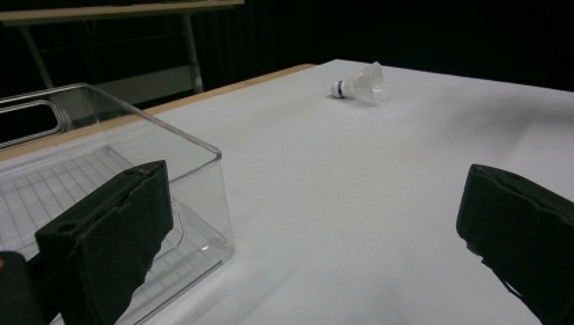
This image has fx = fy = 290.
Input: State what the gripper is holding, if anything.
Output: Nothing
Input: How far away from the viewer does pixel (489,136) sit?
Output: Measured from the camera, pixel (489,136) is 35.2 centimetres away.
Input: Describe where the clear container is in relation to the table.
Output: The clear container is on the table.
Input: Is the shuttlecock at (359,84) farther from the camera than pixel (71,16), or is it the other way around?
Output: Depth comparison of the shuttlecock at (359,84) and pixel (71,16): the farther is pixel (71,16).
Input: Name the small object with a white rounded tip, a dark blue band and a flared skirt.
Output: A shuttlecock
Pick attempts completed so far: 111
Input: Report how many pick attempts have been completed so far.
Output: So far, 111 pick attempts have been completed.
